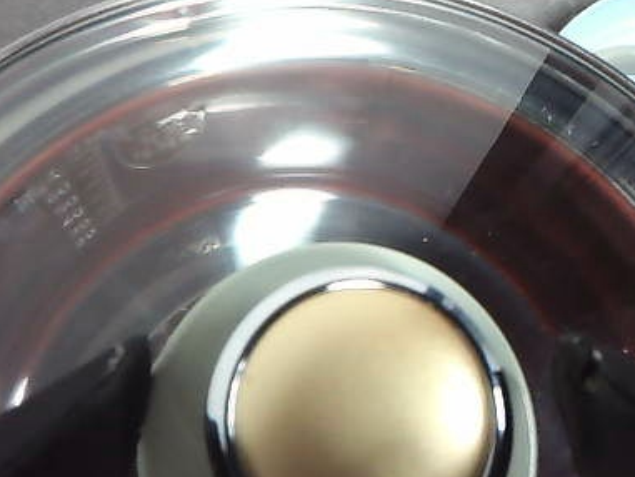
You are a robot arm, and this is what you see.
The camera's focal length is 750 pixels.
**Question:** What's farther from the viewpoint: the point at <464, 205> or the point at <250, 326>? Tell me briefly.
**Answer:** The point at <464, 205>, by depth.

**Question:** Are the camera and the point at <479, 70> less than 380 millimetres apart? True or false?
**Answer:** true

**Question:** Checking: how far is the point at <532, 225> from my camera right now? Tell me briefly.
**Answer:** Somewhere near 211 millimetres.

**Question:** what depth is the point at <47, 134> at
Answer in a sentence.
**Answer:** It's 195 millimetres away.

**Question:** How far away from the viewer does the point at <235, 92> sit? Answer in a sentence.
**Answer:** That's 205 millimetres.

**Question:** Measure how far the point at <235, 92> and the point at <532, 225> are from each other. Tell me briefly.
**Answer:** Straight line: 91 millimetres.

